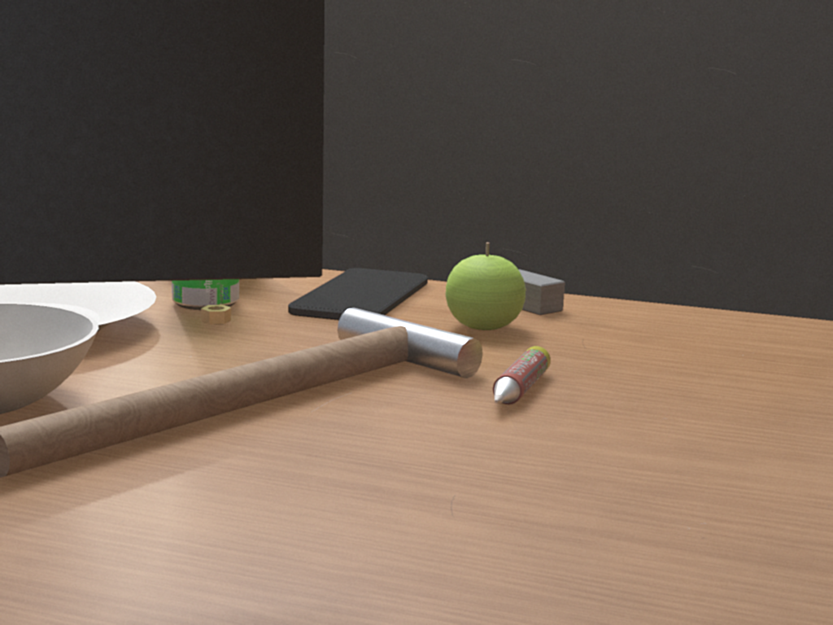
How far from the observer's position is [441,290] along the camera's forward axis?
1046 millimetres

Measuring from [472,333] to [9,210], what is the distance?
460mm

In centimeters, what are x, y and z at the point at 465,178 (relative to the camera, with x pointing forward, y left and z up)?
(135.4, -5.5, 14.9)

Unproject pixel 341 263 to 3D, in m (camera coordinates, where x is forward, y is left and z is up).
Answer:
(1.427, 0.088, 0.058)

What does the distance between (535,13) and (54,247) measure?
872 mm

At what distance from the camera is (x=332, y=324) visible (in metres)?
0.93

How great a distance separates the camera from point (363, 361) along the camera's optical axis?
0.79 m

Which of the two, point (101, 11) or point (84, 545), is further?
point (84, 545)

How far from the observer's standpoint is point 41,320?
78.2 centimetres

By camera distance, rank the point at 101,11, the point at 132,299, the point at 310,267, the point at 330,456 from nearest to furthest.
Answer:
the point at 101,11 < the point at 310,267 < the point at 330,456 < the point at 132,299

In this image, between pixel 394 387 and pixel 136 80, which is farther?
pixel 394 387

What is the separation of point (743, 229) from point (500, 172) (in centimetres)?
26.6

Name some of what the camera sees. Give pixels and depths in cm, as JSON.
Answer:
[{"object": "phone", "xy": [358, 293], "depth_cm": 99.1}, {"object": "marker", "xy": [521, 375], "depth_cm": 75.3}]

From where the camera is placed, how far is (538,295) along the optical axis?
0.96 m

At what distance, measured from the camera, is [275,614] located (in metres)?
0.48

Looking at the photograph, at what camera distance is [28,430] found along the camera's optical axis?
0.61 metres

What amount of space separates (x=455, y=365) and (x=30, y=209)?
0.35 metres

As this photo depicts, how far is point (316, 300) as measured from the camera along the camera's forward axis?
3.158ft
